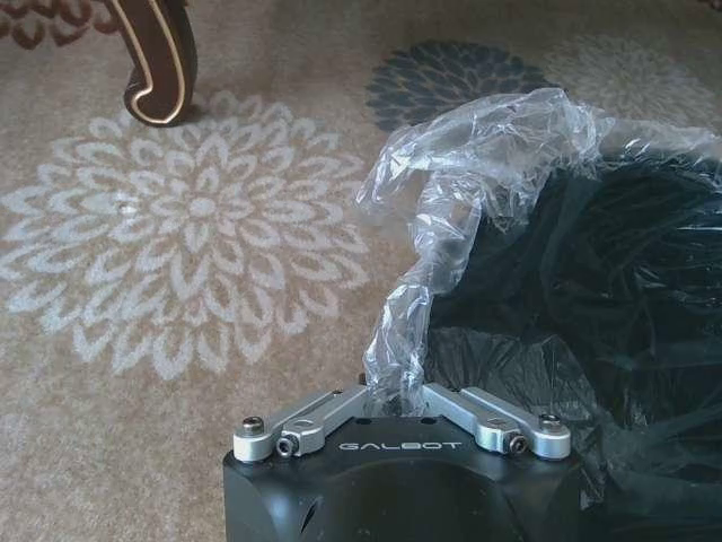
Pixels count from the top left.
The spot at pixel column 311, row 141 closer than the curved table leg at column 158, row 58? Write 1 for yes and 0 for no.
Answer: 0
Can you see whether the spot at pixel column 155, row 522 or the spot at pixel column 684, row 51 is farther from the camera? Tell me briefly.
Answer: The spot at pixel column 684, row 51 sits farther back.
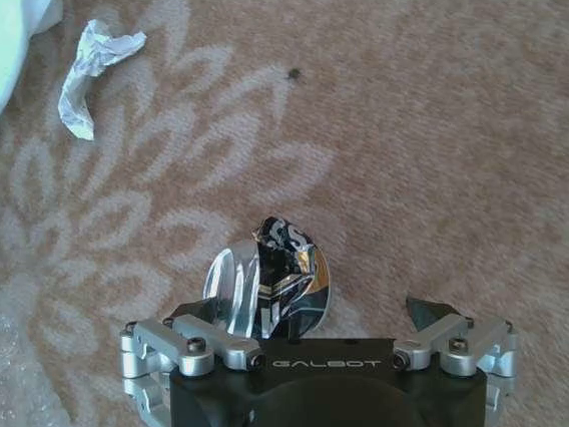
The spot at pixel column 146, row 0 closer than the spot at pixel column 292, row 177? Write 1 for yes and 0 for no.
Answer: 0
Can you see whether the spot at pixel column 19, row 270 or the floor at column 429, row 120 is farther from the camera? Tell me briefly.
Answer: The spot at pixel column 19, row 270 sits farther back.
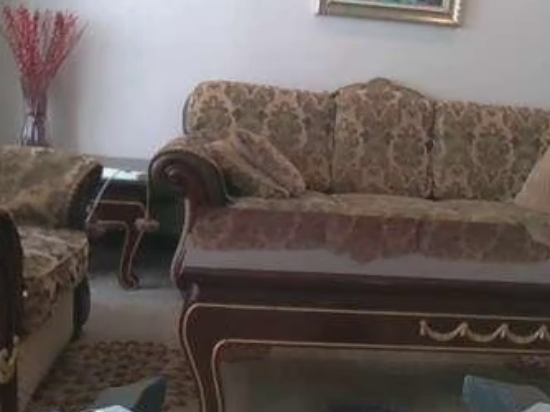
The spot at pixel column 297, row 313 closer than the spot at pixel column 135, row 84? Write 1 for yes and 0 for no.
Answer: 1
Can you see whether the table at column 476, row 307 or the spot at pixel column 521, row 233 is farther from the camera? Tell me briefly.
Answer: The spot at pixel column 521, row 233 sits farther back.
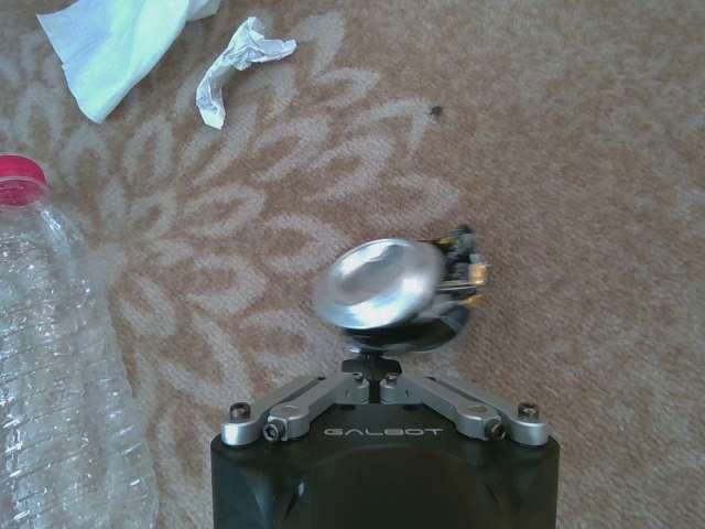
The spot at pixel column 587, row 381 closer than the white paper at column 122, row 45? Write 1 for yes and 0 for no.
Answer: 1
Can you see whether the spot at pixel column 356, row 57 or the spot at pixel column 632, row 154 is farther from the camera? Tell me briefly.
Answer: The spot at pixel column 356, row 57 sits farther back.
